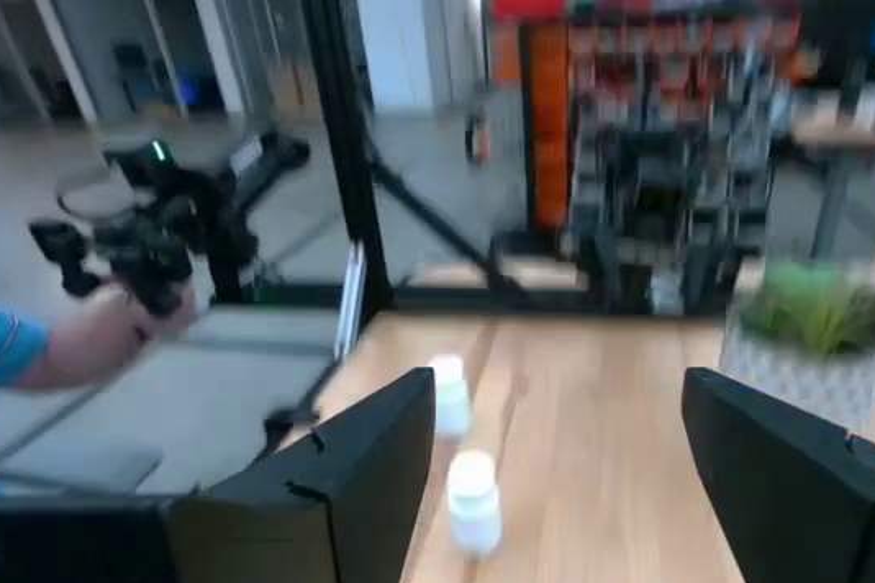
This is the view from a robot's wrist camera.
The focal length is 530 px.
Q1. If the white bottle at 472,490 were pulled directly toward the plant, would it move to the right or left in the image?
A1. right

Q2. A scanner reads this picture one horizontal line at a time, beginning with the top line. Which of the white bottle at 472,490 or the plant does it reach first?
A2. the plant

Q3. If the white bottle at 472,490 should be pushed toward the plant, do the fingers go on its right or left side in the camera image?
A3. left

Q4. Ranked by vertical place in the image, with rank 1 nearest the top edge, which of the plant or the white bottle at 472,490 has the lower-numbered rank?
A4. the plant

